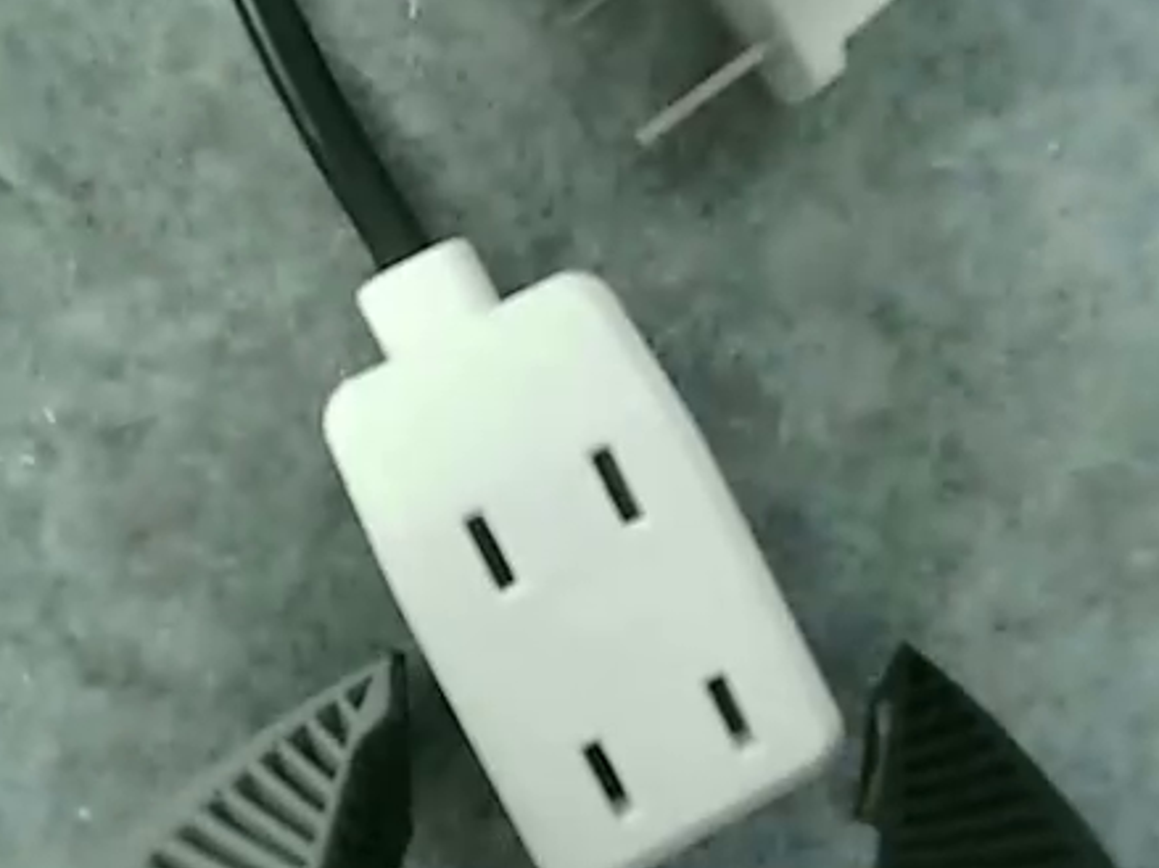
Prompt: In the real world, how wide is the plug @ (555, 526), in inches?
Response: About 0.9in

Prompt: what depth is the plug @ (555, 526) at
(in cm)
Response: About 8.2cm

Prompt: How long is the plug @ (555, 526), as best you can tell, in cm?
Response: About 4.5cm

